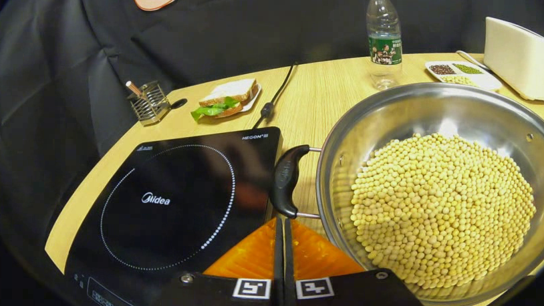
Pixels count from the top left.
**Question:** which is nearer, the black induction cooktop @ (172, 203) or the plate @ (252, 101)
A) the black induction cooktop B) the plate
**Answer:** A

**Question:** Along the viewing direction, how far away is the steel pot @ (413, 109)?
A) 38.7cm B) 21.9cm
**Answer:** B

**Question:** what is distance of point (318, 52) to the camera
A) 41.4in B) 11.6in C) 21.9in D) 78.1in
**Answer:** C

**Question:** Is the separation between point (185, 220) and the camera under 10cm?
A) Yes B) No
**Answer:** B

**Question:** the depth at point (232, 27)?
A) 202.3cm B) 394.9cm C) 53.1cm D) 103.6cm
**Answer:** C

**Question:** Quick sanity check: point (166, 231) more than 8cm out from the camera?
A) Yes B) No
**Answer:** A

